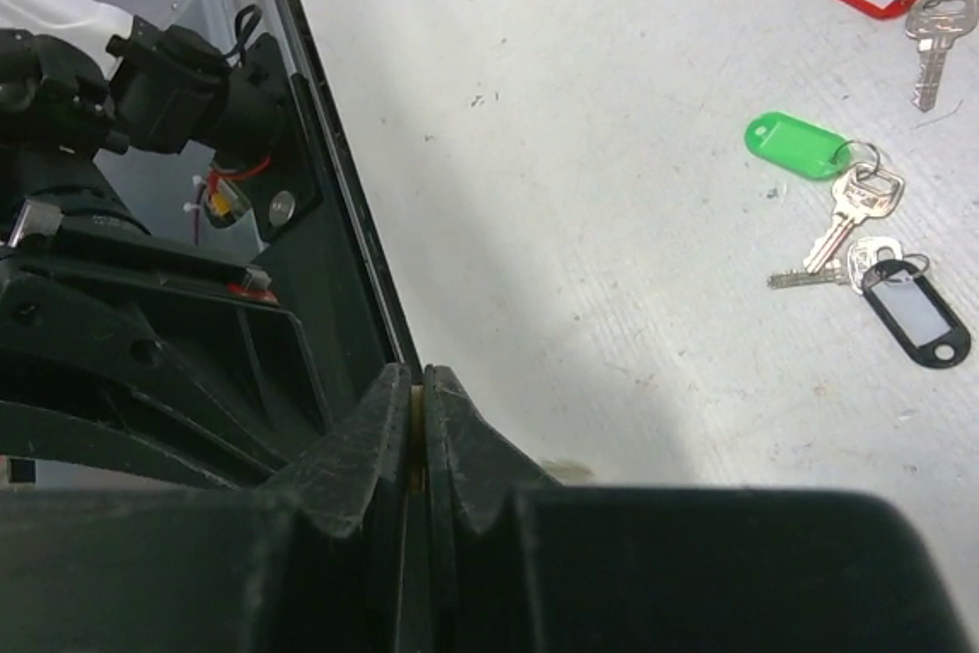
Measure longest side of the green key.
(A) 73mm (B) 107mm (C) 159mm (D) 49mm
(D) 49mm
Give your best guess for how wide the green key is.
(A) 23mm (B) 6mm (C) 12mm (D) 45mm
(A) 23mm
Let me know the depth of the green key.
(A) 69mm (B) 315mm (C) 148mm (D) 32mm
(B) 315mm
